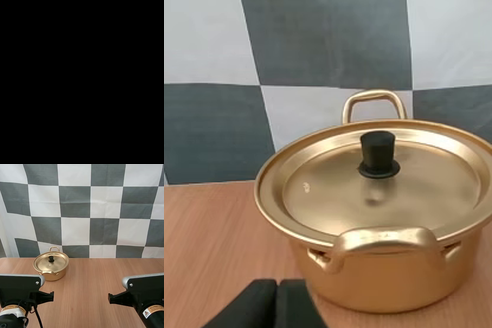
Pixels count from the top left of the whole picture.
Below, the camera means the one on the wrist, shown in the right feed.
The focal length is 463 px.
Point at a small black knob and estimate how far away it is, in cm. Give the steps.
Position in the image: (377, 154)
Edges: (379, 130), (379, 179)
Size in pixels = 179 - 130 = 49 px
Actual size ≈ 3.2 cm
Depth = focal length * actual size / size in pixels = 463 * 3.2 / 49 = 30.2 cm
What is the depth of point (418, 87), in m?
0.44
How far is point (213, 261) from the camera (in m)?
0.36
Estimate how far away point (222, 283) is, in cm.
34.0
